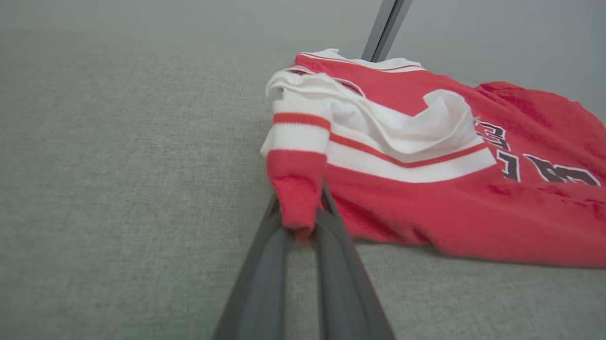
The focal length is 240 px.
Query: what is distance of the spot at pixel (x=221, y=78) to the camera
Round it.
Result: About 21 centimetres.
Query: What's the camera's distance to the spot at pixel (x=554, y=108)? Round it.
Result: About 26 centimetres.
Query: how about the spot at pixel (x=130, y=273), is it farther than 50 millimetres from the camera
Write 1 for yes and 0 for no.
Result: 1
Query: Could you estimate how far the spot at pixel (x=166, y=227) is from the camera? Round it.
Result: About 11 centimetres.
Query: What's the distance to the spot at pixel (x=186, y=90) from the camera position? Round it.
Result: About 19 centimetres.
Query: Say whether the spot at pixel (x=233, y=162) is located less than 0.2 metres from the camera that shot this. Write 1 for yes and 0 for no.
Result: 1
